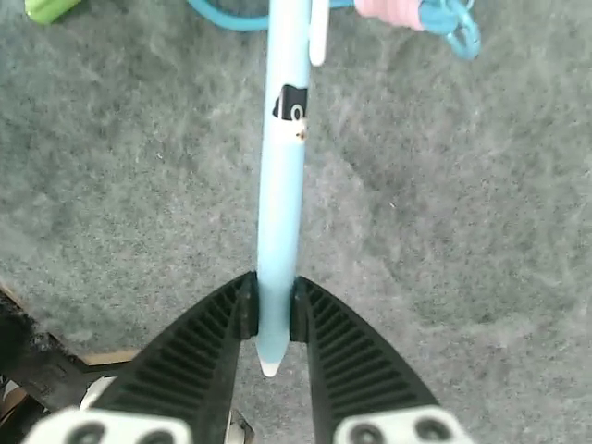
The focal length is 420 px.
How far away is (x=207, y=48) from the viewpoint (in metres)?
0.196

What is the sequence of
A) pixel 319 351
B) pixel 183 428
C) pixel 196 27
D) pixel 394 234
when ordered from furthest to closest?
pixel 394 234 > pixel 196 27 > pixel 319 351 > pixel 183 428

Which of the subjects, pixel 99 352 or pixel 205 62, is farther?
pixel 99 352

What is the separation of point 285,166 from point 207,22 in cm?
11.0

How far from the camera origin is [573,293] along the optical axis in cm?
24.3

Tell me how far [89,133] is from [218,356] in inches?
6.23

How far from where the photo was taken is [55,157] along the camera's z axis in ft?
0.692

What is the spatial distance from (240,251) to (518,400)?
0.656 ft

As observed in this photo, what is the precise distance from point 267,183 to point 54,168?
0.482 feet

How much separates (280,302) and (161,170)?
0.384 ft

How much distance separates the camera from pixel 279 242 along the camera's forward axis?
127 millimetres

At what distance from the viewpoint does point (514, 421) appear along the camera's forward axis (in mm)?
271

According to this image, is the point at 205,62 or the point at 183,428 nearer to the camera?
the point at 183,428

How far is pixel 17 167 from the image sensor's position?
0.697 ft

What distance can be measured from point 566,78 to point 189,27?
0.183m

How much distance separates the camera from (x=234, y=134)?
209mm

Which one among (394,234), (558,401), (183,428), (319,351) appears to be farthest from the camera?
(558,401)

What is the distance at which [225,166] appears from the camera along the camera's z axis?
8.41 inches

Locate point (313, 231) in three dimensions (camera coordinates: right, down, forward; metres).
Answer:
(0.005, 0.005, 0.226)

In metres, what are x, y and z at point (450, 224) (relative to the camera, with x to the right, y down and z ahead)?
(0.080, 0.001, 0.227)

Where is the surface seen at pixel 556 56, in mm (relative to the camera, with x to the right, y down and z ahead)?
(122, -80, 202)

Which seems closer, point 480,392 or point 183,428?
point 183,428

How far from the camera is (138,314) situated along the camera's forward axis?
0.240m
